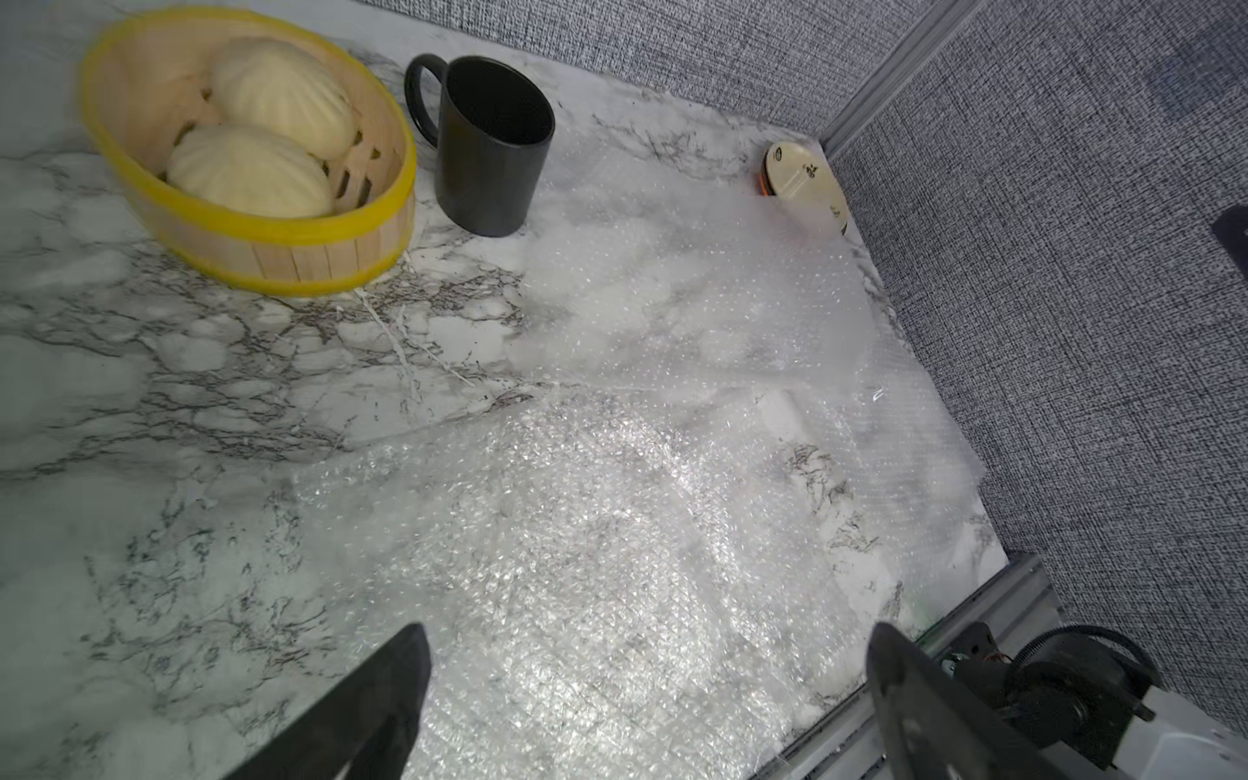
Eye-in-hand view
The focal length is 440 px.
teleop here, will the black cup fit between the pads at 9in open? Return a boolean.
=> true
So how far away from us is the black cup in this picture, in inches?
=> I'd say 14in.
